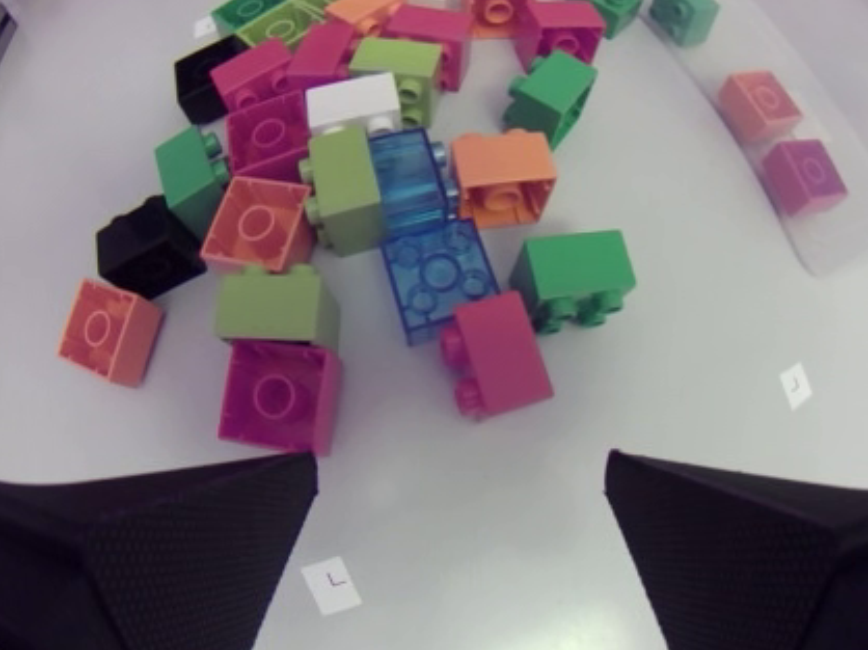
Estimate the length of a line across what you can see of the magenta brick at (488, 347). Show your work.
Actual size: about 3.1 cm
Opposite edges: (473, 301), (509, 409)
Size in the image = sqrt((509 - 473)^2 + (409 - 301)^2) = 114 px
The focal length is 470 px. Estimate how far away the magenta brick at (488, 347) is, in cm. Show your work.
Depth = focal length * actual size / size in the image = 470 * 3.1 / 114 = 12.8 cm
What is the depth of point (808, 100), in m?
0.215
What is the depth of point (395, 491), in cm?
14.6
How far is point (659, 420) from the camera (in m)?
0.157
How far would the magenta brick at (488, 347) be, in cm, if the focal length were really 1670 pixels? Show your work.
Depth = focal length * actual size / size in the image = 1670 * 3.1 / 114 = 45.4 cm
